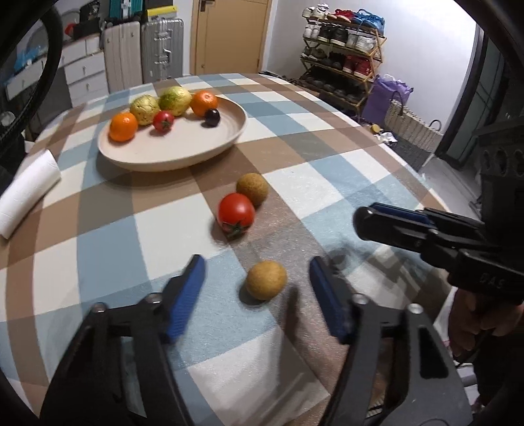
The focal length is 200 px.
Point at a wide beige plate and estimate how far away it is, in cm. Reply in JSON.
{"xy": [183, 157], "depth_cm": 19.9}
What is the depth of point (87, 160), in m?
0.23
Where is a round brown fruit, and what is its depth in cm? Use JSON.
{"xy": [266, 280], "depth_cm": 13.1}
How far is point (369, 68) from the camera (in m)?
1.24
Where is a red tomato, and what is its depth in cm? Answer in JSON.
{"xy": [236, 213], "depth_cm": 16.7}
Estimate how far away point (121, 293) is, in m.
0.13
